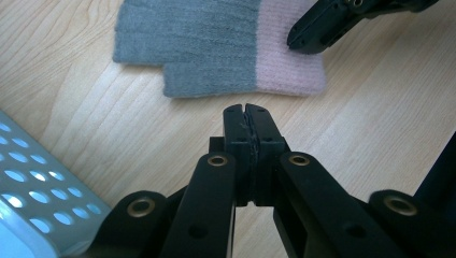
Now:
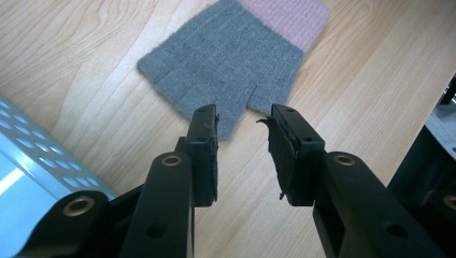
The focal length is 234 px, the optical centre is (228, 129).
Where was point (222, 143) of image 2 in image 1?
hidden
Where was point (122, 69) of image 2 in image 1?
[112, 70]
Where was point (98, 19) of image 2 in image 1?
[88, 19]
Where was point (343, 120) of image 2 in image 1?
[359, 120]
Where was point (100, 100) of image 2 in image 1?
[90, 104]
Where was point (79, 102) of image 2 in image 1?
[68, 107]
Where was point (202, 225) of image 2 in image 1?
hidden
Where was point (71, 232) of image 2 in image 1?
on the gripper
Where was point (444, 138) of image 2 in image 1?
out of view
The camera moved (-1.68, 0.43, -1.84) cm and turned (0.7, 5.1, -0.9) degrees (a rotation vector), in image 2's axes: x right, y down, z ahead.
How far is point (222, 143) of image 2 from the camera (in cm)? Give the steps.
Match in image 1: hidden, so can't triangulate
Estimated depth: about 18.7 cm
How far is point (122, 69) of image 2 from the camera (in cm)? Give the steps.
Match in image 1: (112, 70)
Lens distortion: small
Corrected for the turn = (112, 70) rotated by (-0.7, -5.1, 0.9) degrees = (86, 68)
Shift in x = 86 - 122 = -36 px
Pixels from centre = 86 - 228 = -142 px
Depth = (focal length * move right - pixels from centre * move ahead) / shift = (234 * (-1.68) - (-142) * (-1.84)) / (-36) = (-393.12 - 261.28) / (-36) = -654.4 / (-36) = 18.2 cm
